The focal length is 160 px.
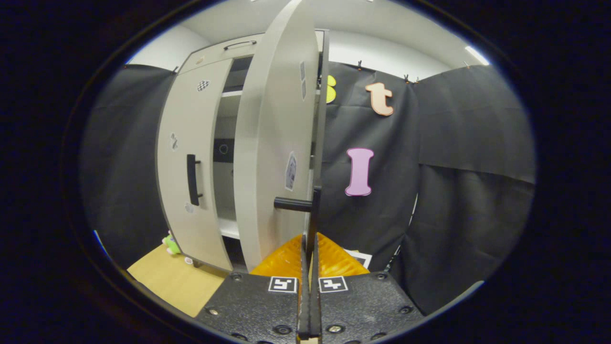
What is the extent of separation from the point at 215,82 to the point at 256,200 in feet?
0.738

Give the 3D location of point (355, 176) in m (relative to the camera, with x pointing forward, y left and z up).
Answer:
(0.574, -0.192, -0.002)

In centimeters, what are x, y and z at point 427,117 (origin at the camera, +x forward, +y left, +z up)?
(46.8, -53.7, 29.1)

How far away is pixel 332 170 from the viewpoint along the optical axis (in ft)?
1.854

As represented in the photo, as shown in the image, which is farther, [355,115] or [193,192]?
[355,115]

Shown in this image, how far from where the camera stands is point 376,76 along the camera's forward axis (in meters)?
0.505

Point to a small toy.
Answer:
[170,243]

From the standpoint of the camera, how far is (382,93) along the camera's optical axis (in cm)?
52.2

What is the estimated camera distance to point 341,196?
0.590 meters

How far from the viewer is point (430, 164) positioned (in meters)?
0.494

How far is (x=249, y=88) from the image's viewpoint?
0.080m

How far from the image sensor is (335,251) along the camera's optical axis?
0.100m

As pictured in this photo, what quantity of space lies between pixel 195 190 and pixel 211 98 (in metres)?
0.173

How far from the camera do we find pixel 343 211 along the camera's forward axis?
1.989 feet

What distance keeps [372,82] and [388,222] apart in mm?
764

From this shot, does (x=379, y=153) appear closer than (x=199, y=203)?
No

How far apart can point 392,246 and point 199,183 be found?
929mm

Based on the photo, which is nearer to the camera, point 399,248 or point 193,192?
point 193,192
